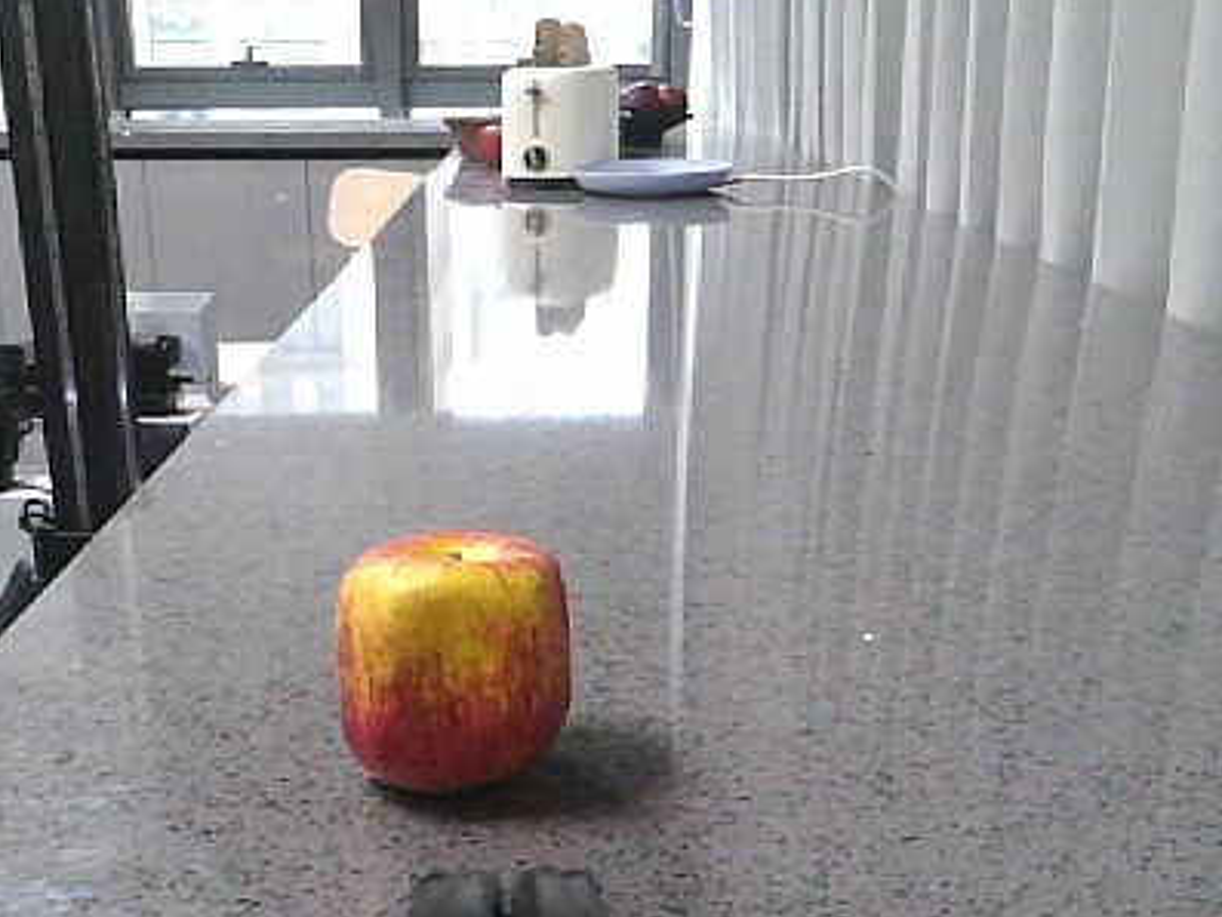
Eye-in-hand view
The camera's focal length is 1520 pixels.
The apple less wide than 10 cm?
Yes.
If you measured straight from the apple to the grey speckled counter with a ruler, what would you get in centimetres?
26.9 cm or so.
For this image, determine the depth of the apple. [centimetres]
That's 40.3 cm.
